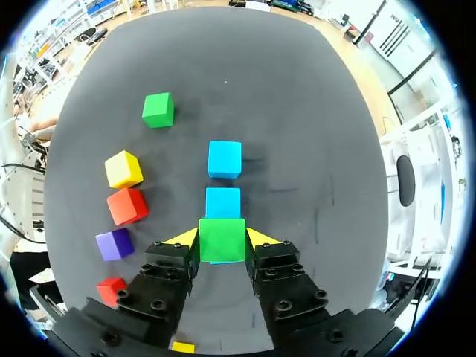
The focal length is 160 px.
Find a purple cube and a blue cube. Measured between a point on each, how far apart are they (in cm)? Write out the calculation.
Purple cube: pixel (114, 243), depth ≈ 11.5 cm
Blue cube: pixel (224, 152), depth ≈ 14.3 cm
Offset in the image plane ≈ 14.1 cm
Depth offset = 14.3 - 11.5 = 2.8 cm
Distance = sqrt(offset in the image plane^2 + depth offset^2) = sqrt(14.1^2 + 2.8^2) = 14.4 cm
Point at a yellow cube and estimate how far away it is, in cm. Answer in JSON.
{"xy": [123, 169], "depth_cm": 13.2}
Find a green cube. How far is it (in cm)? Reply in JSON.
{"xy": [222, 236], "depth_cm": 9.4}
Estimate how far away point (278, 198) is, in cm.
16.8
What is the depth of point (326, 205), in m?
0.171
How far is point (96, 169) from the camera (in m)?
0.156
